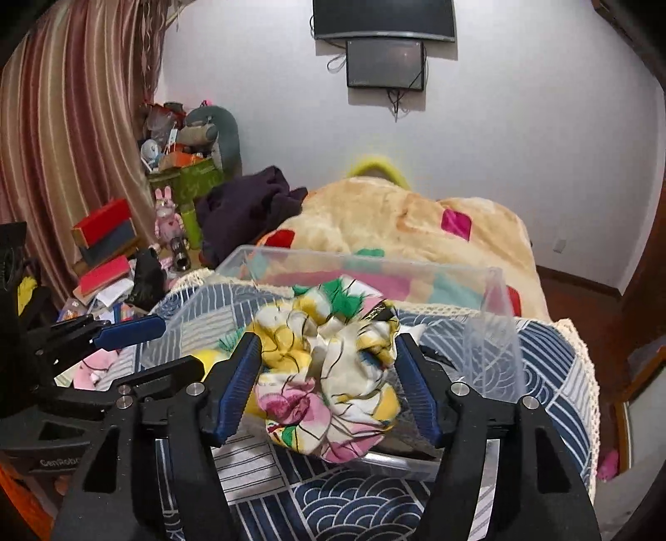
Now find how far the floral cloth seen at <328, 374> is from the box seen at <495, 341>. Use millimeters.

approximately 132 mm

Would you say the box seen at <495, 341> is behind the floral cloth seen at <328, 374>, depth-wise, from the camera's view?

yes

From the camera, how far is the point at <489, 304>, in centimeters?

approximately 18.5 cm

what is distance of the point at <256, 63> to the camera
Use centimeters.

approximately 113.6 cm

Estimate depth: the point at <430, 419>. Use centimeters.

approximately 6.8 cm

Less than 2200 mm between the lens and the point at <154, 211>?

yes

